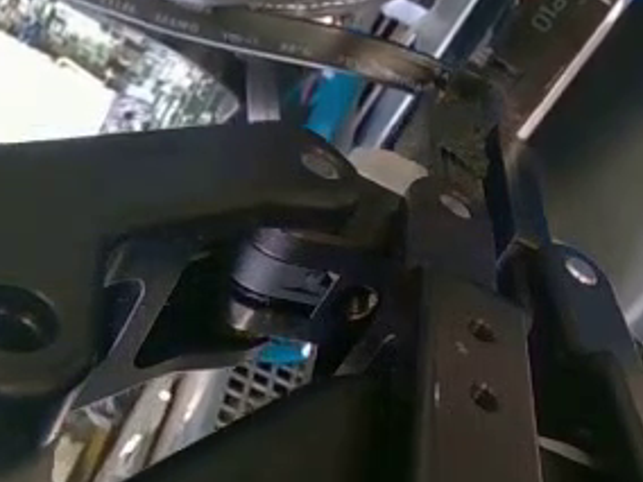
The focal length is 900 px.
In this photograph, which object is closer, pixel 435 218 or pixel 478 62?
pixel 435 218

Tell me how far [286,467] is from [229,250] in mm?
33

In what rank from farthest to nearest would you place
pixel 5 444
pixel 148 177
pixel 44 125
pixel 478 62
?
pixel 44 125 → pixel 478 62 → pixel 148 177 → pixel 5 444

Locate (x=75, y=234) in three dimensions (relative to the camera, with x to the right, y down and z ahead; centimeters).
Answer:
(-2.2, -0.1, 8.5)

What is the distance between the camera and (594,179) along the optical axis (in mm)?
236

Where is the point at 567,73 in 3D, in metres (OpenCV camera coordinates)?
(0.046, -0.031, 0.162)

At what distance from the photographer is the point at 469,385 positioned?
85 millimetres

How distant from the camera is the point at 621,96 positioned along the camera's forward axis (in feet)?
0.801

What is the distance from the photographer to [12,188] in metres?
0.086

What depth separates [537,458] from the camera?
0.080 metres

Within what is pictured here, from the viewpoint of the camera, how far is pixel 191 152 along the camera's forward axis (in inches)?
4.02

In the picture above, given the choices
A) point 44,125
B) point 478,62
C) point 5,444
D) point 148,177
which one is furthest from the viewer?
point 44,125

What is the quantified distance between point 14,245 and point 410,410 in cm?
3.8

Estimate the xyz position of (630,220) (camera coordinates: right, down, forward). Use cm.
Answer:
(7.6, -0.5, 21.2)

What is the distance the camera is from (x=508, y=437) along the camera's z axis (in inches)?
3.17

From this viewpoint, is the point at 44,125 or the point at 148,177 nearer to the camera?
the point at 148,177

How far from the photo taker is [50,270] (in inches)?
3.15

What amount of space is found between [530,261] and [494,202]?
12mm

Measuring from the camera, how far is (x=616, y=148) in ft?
0.764

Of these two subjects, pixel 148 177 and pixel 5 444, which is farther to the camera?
pixel 148 177

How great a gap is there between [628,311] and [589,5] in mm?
75

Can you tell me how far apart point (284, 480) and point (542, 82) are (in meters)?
0.108

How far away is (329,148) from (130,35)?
21.0 centimetres
